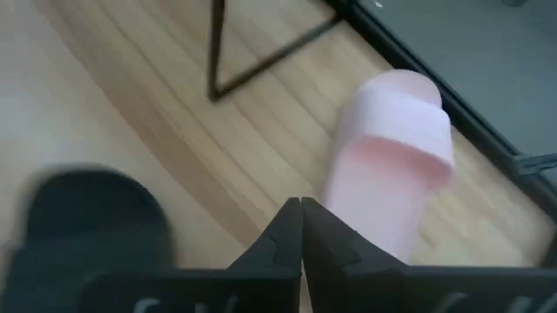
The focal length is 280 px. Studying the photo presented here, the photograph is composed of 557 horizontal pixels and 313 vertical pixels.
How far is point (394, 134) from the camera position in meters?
0.24

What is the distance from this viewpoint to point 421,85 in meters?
0.31

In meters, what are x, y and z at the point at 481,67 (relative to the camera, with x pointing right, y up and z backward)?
(0.268, 0.118, -0.363)

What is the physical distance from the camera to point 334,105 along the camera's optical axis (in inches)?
12.32

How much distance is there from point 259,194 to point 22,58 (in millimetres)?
259

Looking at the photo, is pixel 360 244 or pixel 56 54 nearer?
pixel 360 244

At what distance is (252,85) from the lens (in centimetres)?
30.3

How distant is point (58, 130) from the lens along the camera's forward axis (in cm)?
24.7

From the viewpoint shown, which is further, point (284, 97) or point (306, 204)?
point (284, 97)

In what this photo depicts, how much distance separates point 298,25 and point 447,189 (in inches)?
10.04

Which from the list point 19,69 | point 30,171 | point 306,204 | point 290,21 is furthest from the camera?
point 290,21

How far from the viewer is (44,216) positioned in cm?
19.6

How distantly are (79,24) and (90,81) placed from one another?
7.2 cm

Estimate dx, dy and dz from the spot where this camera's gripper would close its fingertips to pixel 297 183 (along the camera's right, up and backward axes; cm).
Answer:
(1.0, -0.6, -16.3)

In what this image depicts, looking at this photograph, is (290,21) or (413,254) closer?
(413,254)

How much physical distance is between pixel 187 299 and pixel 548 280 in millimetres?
46

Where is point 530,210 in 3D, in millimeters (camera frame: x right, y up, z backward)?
(283, -59, -310)

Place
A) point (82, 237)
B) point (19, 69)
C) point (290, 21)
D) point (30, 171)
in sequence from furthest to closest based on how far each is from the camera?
point (290, 21) → point (19, 69) → point (30, 171) → point (82, 237)

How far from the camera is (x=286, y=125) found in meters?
0.29

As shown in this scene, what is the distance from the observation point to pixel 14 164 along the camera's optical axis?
231mm

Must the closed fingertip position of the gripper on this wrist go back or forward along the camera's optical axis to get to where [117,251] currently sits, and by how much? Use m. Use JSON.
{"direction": "forward", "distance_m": 0.068}

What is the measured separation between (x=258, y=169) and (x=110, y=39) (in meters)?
0.20

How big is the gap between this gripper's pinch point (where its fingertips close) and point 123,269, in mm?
133

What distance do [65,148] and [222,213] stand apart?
147 millimetres

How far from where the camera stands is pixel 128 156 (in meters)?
0.25

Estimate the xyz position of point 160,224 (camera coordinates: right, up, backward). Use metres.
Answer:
(-0.085, -0.050, -0.209)

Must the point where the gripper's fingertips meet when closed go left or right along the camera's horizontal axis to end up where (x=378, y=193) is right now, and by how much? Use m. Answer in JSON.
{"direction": "right", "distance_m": 0.093}
